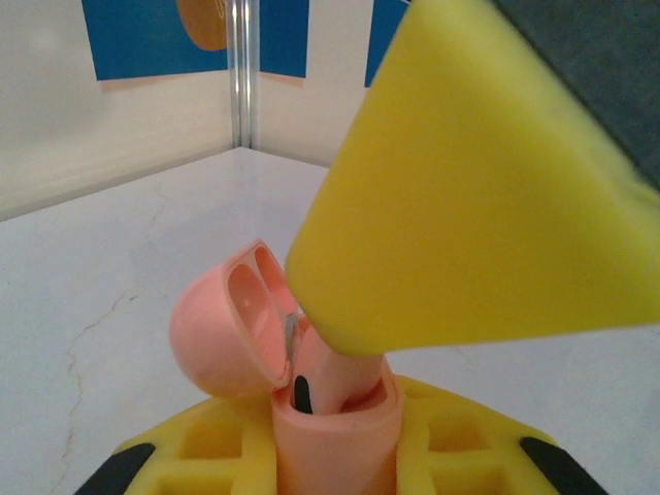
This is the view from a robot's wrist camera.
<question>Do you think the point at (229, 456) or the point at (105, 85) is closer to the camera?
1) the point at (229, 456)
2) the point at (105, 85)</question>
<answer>1</answer>
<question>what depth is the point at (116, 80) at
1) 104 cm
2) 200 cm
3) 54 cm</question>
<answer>3</answer>
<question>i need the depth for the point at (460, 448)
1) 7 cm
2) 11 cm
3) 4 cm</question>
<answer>1</answer>
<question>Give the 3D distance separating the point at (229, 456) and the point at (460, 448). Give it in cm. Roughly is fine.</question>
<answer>4 cm.</answer>
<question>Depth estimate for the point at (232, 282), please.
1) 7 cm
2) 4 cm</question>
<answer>1</answer>
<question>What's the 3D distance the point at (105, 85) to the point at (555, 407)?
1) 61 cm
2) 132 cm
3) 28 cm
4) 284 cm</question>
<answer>1</answer>
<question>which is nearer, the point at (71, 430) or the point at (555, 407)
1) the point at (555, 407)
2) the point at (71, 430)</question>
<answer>2</answer>
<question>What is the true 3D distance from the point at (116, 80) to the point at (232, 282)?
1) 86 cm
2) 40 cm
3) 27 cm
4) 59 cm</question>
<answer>4</answer>
